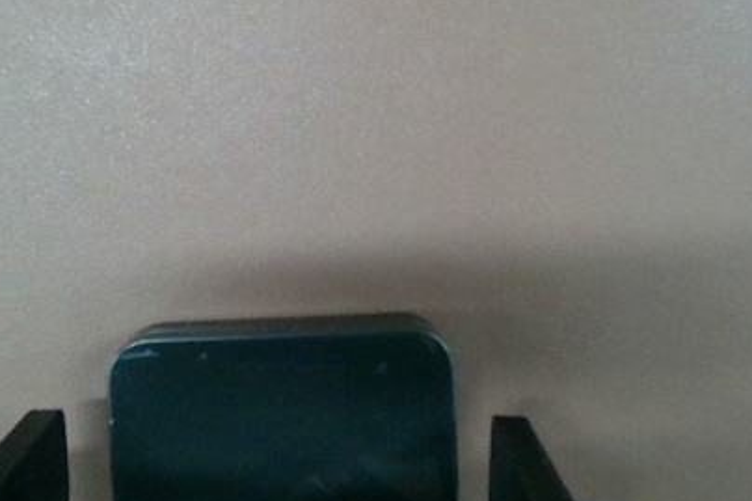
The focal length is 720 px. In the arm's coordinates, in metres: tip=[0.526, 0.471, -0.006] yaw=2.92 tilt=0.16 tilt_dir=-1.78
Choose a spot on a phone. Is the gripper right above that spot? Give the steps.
Phone: at (283, 447)
Going straight down, the gripper lands at: (284, 432)
Error right in the image ≈ 0.001 m
Error up in the image ≈ 0.001 m
Image right, in the arm's axes = (cos(yaw), sin(yaw)) = (cos(2.92), sin(2.92)) = (-0.976, 0.220)
Image up, in the arm's axes = (-sin(yaw), cos(yaw)) = (-0.220, -0.976)
Move = error right * image right + error up * image up = 0.001 * (-0.976, 0.220) + 0.001 * (-0.220, -0.976) = (-0.001, -0.001) m
Goal = tip + move = (0.526, 0.471) + (-0.001, -0.001) = (0.525, 0.470) m
Distance to move = sqrt((-0.001)^2 + (-0.001)^2) = 0.001 m
Lined up (within 0.02 m)? 0.001 < 0.02, so yes
